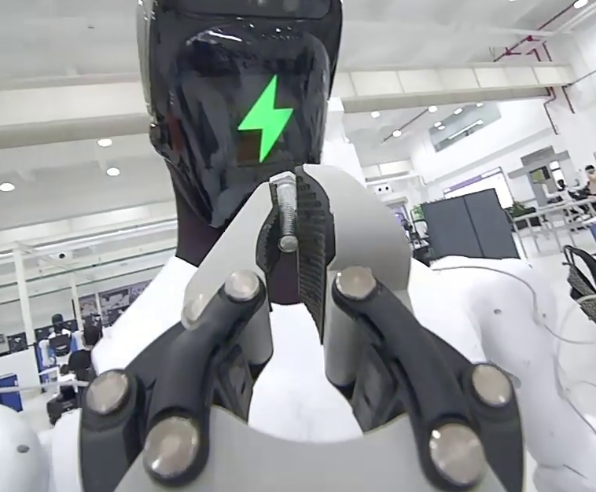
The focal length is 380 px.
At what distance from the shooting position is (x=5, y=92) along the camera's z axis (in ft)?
14.306

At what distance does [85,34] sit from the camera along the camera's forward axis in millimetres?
4099

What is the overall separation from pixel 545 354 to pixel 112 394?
1.456ft

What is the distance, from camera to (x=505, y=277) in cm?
38.0

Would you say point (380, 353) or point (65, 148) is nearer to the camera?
point (380, 353)

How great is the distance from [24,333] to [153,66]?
22.646ft

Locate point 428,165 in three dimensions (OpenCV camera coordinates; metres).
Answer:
(2.506, -1.569, 7.217)

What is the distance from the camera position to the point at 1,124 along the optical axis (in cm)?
426.9

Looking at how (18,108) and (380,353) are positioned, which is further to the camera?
(18,108)

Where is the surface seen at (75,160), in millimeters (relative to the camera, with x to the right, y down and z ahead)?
(-3343, -1265, 5673)

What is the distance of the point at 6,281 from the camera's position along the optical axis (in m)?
5.940

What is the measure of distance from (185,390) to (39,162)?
6732 millimetres

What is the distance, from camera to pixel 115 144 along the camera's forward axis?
18.751ft

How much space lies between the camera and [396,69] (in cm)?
610.8

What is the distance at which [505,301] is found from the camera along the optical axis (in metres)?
0.379

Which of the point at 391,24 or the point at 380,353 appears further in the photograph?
the point at 391,24

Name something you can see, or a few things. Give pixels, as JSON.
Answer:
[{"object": "small threaded bolt", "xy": [284, 215]}]

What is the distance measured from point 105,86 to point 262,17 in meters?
5.401
